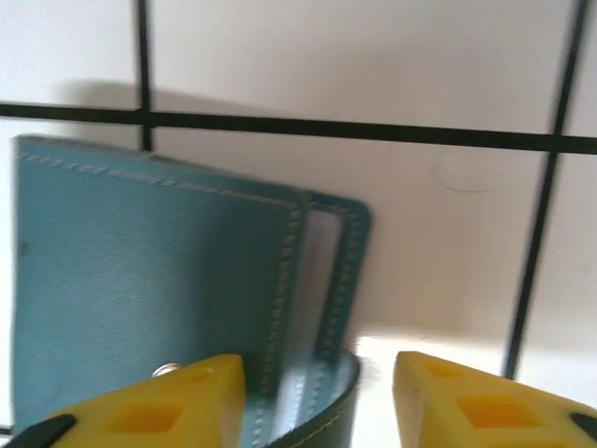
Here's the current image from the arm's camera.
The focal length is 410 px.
If you stretched a string from the spot at pixel <414, 332> straight to the spot at pixel <465, 305>, how long would it be? I need it in mm.
=> It's about 15 millimeters.
How far is the spot at pixel <514, 131> from the spot at pixel <62, 54>? I need it in mm.
=> Somewhere around 111 millimeters.
Need depth of the spot at pixel <62, 54> from the camera. I need it in mm.
=> Approximately 101 millimeters.
I want to know how far the spot at pixel <514, 131> is from the camera. I need it in mm.
=> That's 93 millimeters.
